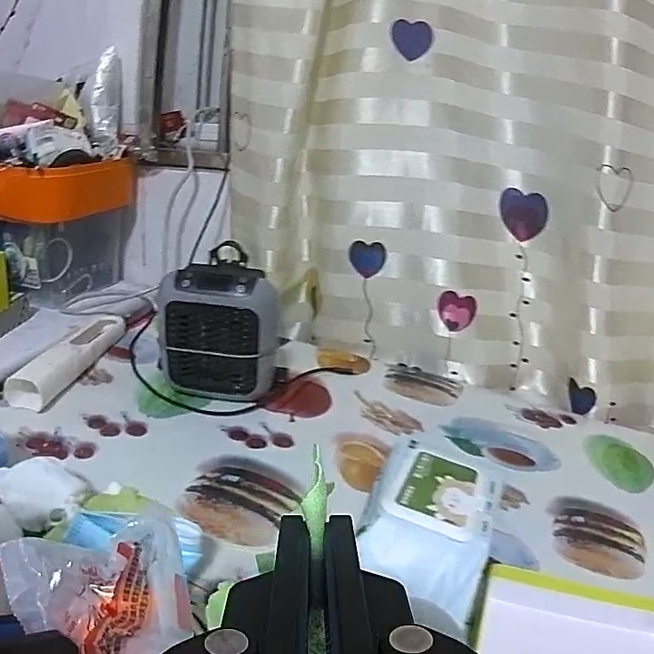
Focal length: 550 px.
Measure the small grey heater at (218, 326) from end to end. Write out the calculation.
Real span ≈ 15.4 cm
Opposite edges: (217, 247), (220, 399)
Span in pixels = sqrt((220 - 217)^2 + (399 - 247)^2) = 152 px
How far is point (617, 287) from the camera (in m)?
0.549
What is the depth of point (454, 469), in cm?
38.7
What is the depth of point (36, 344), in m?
0.646
